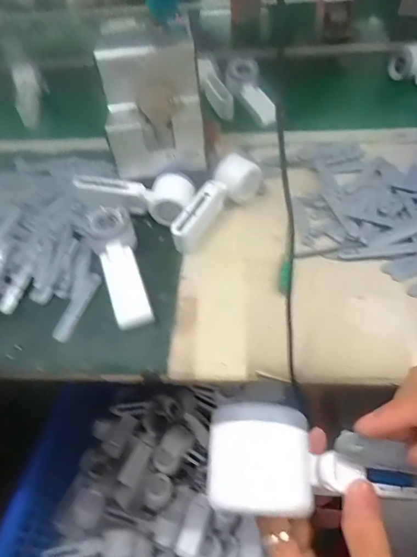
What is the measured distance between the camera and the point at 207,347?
1.362 feet

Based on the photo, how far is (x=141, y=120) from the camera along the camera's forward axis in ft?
1.543

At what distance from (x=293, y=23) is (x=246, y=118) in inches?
27.10

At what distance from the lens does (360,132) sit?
24.43 inches

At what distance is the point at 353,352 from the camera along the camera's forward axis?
0.393 m

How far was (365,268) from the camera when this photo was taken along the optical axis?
1.513 feet

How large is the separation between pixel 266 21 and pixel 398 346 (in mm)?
1144

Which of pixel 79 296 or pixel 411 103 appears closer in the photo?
pixel 79 296

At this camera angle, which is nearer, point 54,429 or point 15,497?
point 15,497

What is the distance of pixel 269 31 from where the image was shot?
3.900 feet

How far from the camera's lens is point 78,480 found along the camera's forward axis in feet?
2.522

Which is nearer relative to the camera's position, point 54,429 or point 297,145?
point 297,145

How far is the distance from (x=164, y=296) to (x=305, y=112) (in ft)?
2.330

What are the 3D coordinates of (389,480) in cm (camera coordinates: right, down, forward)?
(11.8, 13.1, 25.0)

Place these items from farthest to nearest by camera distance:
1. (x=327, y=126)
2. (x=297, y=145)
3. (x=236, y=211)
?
(x=327, y=126) > (x=297, y=145) > (x=236, y=211)

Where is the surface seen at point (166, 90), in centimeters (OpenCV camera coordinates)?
(-5.3, -23.6, 48.6)

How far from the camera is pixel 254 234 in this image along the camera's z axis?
51.8cm

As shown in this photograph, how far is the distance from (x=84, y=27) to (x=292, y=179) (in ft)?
3.080

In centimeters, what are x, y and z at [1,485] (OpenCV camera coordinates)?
(-38.7, 38.8, 72.0)

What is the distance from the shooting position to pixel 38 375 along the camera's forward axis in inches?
16.05

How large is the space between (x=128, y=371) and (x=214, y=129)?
41.5cm

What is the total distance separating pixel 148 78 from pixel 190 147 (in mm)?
95

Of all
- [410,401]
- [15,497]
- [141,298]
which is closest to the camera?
[410,401]
